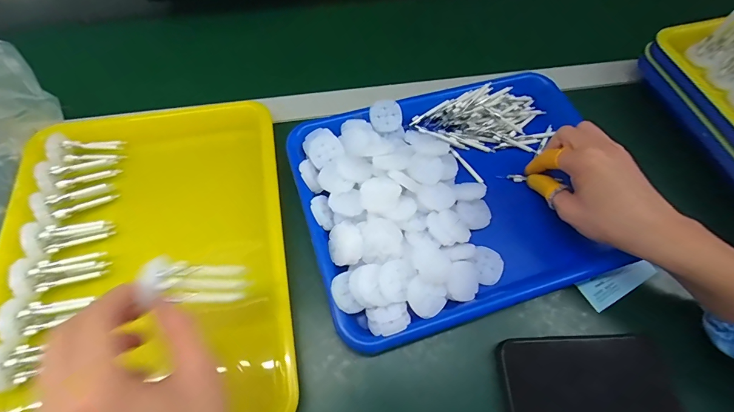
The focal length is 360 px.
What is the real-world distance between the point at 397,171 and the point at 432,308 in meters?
0.128

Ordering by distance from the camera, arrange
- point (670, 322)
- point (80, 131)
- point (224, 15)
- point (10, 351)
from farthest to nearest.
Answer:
point (224, 15), point (80, 131), point (670, 322), point (10, 351)

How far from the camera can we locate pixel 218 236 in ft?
1.156

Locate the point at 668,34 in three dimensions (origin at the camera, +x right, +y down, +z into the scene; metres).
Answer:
(0.315, -0.180, 0.375)

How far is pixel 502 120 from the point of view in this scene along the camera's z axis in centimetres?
40.6

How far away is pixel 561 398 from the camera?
0.296 metres

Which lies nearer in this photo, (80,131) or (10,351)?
(10,351)

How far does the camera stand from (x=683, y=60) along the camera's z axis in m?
0.381

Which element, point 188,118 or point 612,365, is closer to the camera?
point 612,365

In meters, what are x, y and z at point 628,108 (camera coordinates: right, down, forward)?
(0.311, -0.116, 0.427)

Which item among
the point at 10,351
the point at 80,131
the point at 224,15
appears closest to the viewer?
the point at 10,351

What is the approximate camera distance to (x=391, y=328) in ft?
0.981

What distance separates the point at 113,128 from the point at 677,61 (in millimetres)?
616

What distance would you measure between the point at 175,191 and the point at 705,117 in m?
0.559

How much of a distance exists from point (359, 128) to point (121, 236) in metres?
0.261

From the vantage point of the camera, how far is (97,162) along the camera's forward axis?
37.3cm

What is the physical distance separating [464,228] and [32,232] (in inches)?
15.63

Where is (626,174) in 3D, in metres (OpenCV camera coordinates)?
(0.220, -0.026, 0.304)

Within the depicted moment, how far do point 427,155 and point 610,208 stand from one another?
164 mm

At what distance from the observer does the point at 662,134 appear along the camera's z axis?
0.422 m

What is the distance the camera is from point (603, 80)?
44.2 centimetres

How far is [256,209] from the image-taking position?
359 mm
